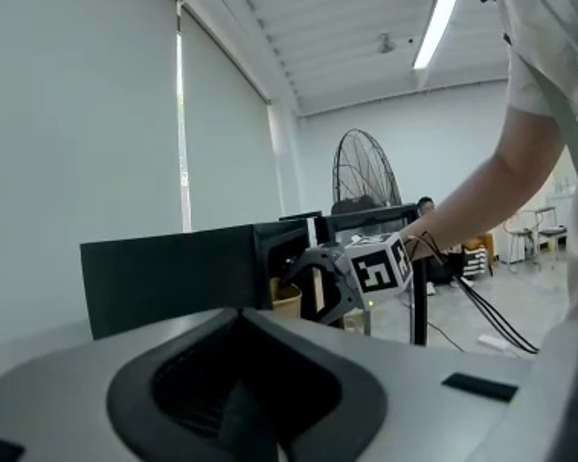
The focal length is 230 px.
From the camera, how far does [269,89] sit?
2.423m

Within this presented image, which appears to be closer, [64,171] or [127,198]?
[64,171]

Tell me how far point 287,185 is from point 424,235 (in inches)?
97.69

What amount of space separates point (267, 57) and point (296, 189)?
5.035 ft

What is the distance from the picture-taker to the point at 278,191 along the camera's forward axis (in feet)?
8.804

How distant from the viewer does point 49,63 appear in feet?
1.092

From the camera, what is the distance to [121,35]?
0.585m

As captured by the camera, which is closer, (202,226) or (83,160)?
(83,160)

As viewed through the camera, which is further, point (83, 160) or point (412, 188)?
point (412, 188)

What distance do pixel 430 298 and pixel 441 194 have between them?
1.602 meters

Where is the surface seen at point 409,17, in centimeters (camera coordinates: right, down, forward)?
(144.3, -216.8, 181.3)

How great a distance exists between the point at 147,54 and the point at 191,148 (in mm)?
532

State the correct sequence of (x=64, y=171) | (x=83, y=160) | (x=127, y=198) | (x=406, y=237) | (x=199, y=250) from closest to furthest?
(x=199, y=250)
(x=406, y=237)
(x=64, y=171)
(x=83, y=160)
(x=127, y=198)

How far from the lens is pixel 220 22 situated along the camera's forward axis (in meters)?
1.293

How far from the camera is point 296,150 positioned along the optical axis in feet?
9.722

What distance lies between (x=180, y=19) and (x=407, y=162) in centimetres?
339.9

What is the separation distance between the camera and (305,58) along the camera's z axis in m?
2.367

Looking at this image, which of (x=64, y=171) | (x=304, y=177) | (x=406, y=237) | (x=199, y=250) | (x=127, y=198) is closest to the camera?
(x=199, y=250)

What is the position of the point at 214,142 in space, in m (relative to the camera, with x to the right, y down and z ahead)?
(-0.455, -0.556, 1.314)

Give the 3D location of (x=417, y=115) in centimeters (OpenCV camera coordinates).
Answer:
(206.1, -170.1, 322.8)

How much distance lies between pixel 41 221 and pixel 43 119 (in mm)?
297

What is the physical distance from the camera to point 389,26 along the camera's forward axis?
195.5 cm

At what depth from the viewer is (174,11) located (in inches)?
36.71
